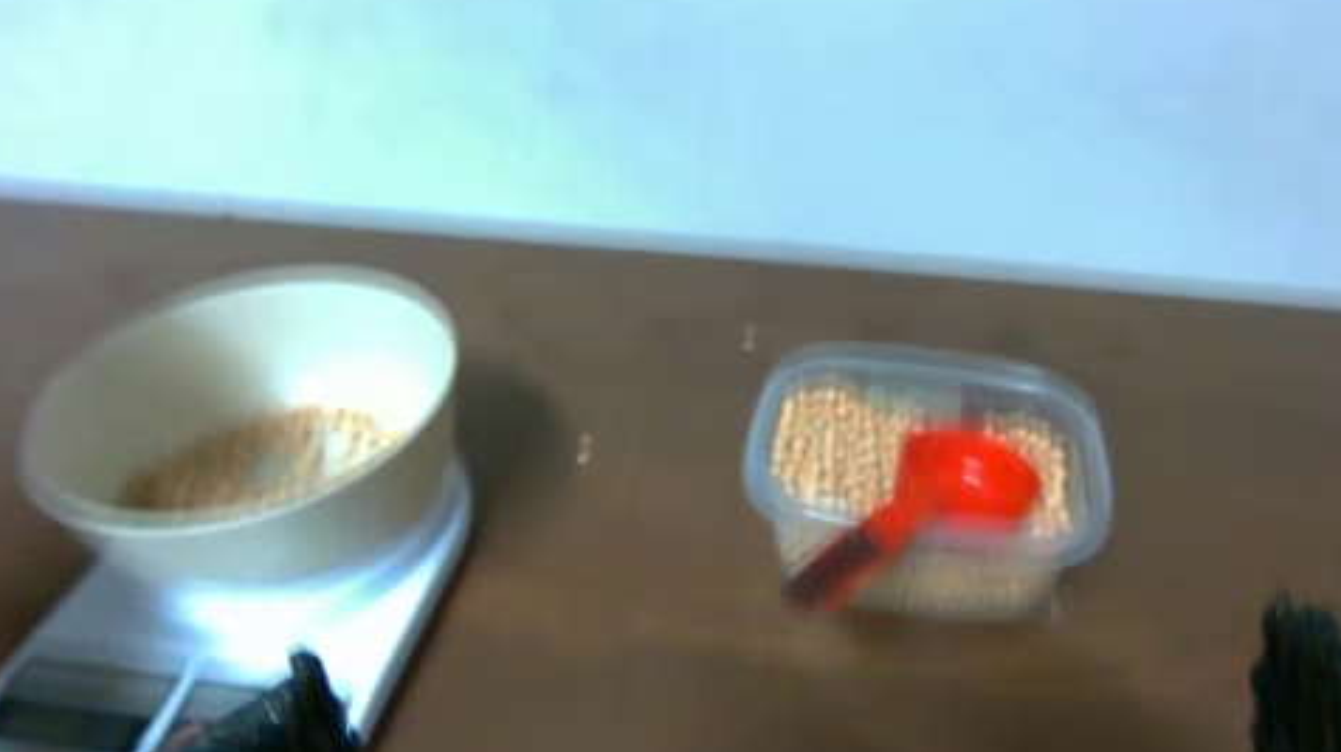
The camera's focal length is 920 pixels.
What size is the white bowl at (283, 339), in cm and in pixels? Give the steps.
Real size ≈ 16.3 cm
Edges: (26, 425), (452, 425)
Apparent size = 452 - 26 = 426 px
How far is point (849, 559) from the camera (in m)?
0.344
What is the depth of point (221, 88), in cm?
64.5
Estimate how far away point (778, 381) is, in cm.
44.3
